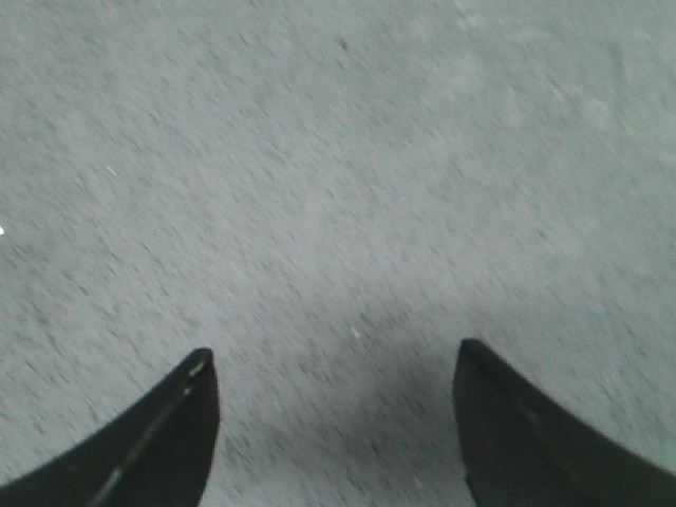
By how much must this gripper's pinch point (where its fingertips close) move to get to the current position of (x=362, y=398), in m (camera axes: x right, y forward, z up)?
(0.012, 0.163, -0.052)

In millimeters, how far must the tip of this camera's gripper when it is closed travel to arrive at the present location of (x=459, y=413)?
25

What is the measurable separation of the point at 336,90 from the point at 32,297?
231mm

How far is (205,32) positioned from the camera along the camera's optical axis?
377mm

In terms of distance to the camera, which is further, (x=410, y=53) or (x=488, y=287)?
(x=410, y=53)

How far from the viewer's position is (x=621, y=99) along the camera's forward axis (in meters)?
0.409

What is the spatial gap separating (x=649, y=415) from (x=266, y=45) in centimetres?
34.2

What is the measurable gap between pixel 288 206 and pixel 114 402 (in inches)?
5.70

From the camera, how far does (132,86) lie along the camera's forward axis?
1.135 feet

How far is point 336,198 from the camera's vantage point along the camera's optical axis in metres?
0.332

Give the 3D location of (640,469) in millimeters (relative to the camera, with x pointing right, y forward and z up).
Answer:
(40, 68, -29)

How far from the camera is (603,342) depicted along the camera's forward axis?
12.41 inches

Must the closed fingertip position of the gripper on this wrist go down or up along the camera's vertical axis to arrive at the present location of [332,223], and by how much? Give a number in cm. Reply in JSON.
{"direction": "up", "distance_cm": 4.3}

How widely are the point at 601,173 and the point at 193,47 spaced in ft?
0.992

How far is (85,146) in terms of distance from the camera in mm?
321

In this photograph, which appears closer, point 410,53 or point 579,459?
point 579,459

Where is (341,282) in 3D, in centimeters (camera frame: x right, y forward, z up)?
(0.4, 30.7, -2.4)

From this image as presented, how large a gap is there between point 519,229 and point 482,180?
4.2 cm

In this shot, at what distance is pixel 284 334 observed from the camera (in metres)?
0.288

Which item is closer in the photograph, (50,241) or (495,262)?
(50,241)

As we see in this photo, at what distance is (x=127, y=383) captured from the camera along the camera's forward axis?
0.870 ft

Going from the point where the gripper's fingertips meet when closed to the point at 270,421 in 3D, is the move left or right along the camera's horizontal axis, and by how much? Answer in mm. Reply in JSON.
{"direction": "left", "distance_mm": 36}

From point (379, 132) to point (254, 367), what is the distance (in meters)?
0.181

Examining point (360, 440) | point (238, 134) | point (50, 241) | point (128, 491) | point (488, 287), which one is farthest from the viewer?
point (238, 134)

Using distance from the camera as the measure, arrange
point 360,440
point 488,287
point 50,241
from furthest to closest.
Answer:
point 488,287
point 50,241
point 360,440

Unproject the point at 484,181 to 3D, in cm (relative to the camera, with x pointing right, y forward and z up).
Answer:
(10.2, 35.5, 4.1)

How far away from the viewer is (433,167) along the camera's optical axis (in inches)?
13.95
